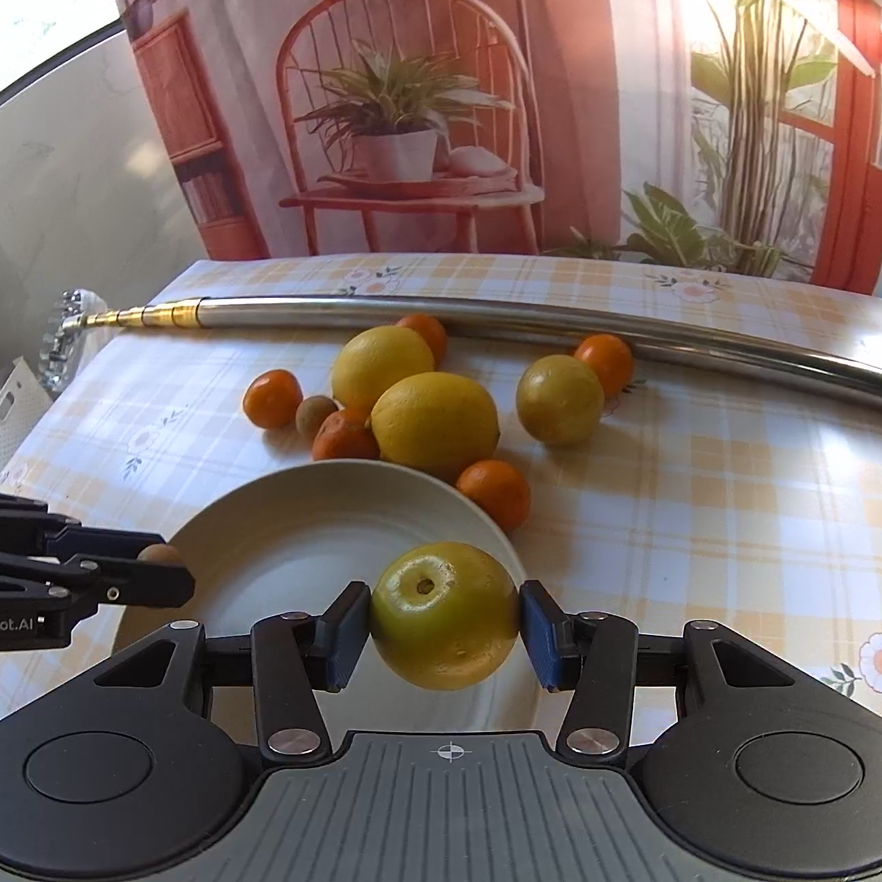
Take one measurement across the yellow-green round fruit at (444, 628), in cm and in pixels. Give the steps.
Actual size ≈ 4.0 cm
Opposite edges: (444, 541), (444, 691)
Apparent size = 691 - 541 = 150 px
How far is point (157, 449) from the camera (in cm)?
33.0
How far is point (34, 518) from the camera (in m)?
0.166
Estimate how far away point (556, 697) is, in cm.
18.6
